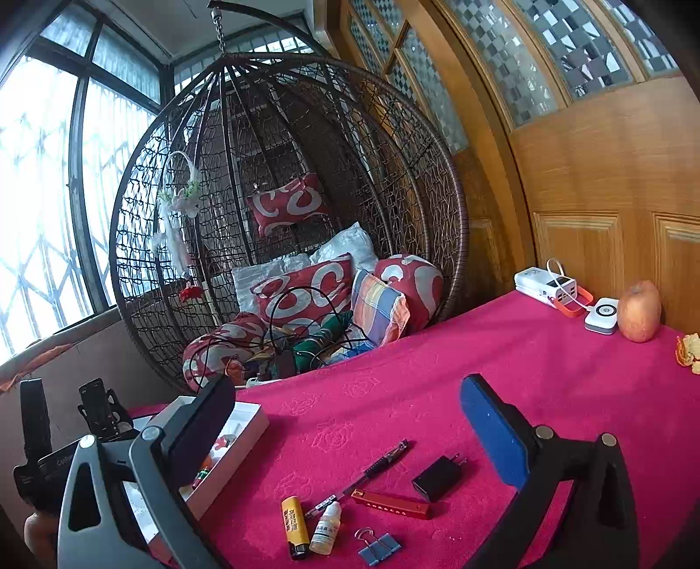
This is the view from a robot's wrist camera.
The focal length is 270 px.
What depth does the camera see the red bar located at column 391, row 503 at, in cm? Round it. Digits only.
19
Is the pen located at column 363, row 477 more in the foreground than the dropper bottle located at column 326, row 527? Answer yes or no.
No
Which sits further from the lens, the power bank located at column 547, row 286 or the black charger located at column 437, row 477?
power bank
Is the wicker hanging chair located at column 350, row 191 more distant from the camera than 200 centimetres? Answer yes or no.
No
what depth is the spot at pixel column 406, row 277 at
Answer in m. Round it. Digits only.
0.55
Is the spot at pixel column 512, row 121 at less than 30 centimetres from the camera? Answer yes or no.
No
